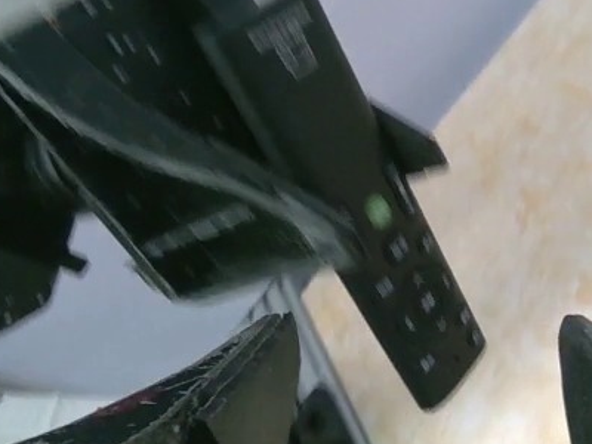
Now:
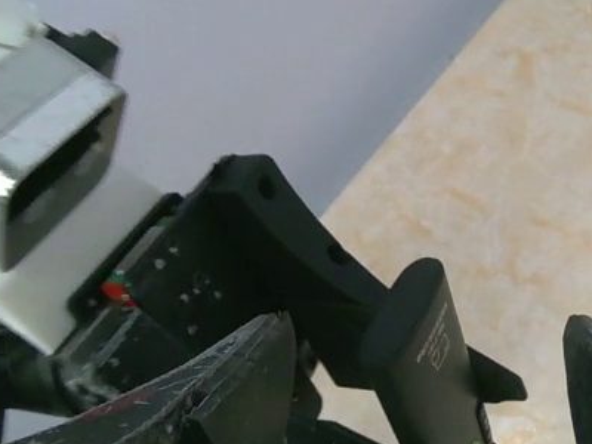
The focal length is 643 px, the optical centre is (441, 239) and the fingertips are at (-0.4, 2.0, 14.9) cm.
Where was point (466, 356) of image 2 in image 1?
[370, 112]
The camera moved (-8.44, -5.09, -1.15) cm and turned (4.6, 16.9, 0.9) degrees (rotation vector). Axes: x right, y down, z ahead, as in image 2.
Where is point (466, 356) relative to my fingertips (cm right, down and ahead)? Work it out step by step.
Same point in image 1: (370, 112)
Lens distortion: small
Corrected for the turn = (370, 112) rotated by (-4.6, -16.9, -0.9) degrees = (166, 160)
Disparity in x = 166 - 466 = -300 px
Pixels from centre = 166 - 441 = -275 px
Depth = (focal length * move right - pixels from centre * move ahead) / disparity = (643 * (-8.44) - (-275) * (-1.15)) / (-300) = (-5426.92 - 316.25) / (-300) = -5743.17 / (-300) = 19.1 cm
Right of the camera = (x - centre x) * depth / focal length = (466 - 441) * 19.1 / 643 = 0.7 cm
Down from the camera = (y - centre y) * depth / focal length = (356 - 239) * 19.1 / 643 = 3.5 cm
Offset = (right, down, depth) - fingertips = (0.7, 3.5, 19.1) - (-0.4, 2.0, 14.9) = (1.1, 1.5, 4.2) cm
Would the fingertips close on that exact spot? no
